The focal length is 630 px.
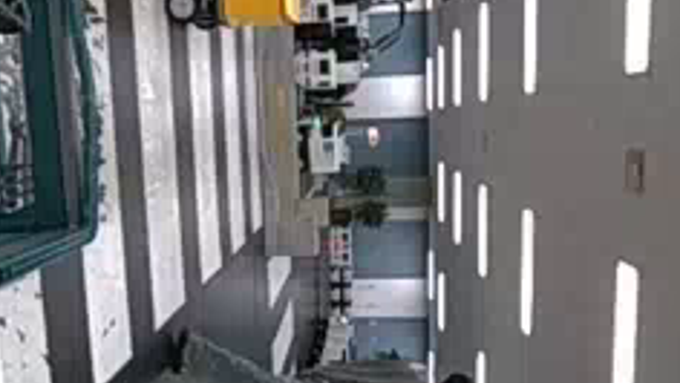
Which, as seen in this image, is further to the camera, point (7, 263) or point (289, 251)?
point (289, 251)

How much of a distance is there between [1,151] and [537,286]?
20.031ft

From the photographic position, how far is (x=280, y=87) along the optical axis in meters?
7.296

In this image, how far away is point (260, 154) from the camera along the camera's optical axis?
20.763 ft

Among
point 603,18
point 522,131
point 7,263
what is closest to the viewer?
point 7,263

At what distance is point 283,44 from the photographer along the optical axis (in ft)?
24.518

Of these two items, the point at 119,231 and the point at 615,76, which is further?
the point at 615,76

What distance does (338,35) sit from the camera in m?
9.413

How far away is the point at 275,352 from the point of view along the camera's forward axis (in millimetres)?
7048

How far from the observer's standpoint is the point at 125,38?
281.4 centimetres

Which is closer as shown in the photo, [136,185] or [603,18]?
[136,185]

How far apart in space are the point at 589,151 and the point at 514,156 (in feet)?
7.426

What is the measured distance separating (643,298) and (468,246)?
6.019 meters

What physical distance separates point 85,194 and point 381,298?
1385.1cm

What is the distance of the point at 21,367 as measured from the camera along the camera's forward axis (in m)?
1.839

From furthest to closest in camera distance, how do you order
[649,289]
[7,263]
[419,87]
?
[419,87] > [649,289] > [7,263]

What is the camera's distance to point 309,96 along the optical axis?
9.948 meters

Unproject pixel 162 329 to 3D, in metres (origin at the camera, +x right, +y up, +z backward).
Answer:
(-0.944, -0.735, -3.207)

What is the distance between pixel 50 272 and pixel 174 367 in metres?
1.508

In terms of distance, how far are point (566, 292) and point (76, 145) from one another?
5.321 metres

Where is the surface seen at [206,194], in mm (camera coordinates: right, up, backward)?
(-919, -20, -4185)

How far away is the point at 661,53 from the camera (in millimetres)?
3683

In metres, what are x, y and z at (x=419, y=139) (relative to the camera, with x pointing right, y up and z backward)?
(1.623, 1.092, -13.661)
